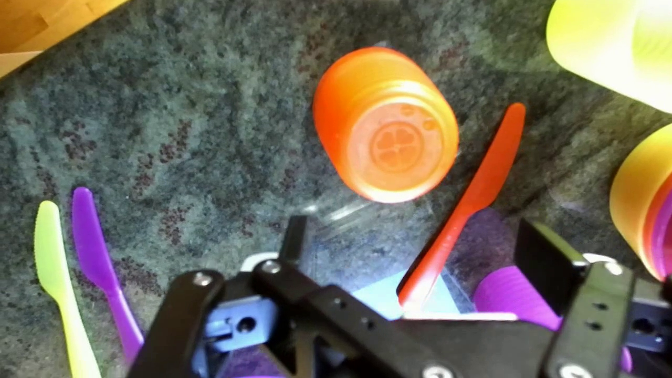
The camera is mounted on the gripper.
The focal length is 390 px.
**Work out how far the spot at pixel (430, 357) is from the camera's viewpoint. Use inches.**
2.8 inches from the camera.

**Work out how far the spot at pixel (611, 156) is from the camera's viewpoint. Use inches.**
10.5 inches from the camera.

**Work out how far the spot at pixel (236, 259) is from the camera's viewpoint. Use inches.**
11.2 inches from the camera.

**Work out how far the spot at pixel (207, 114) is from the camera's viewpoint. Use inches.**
9.6 inches from the camera.

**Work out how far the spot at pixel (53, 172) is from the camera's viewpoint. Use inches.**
10.0 inches from the camera.

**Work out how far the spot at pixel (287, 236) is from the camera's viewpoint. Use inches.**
5.4 inches from the camera.

